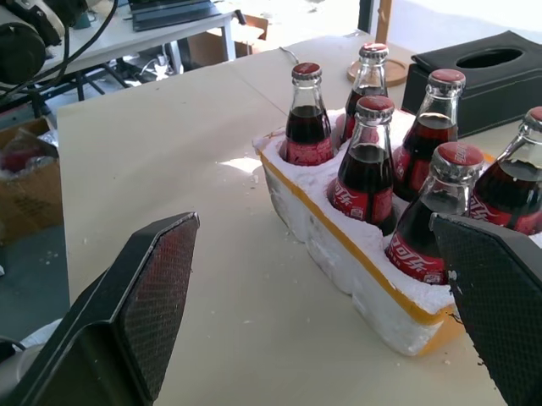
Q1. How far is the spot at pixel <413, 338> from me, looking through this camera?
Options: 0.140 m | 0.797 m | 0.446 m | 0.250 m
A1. 0.250 m

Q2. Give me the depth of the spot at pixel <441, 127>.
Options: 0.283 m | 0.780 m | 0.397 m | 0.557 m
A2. 0.283 m

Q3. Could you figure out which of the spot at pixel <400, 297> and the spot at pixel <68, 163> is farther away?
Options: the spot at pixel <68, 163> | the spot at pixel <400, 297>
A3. the spot at pixel <68, 163>

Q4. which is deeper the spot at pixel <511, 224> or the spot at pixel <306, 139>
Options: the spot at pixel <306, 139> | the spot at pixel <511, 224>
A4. the spot at pixel <306, 139>

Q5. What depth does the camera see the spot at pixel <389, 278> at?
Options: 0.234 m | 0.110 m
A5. 0.234 m

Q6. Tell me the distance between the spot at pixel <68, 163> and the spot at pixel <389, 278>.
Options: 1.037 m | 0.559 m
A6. 0.559 m

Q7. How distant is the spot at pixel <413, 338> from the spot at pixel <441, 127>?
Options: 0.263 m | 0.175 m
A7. 0.175 m

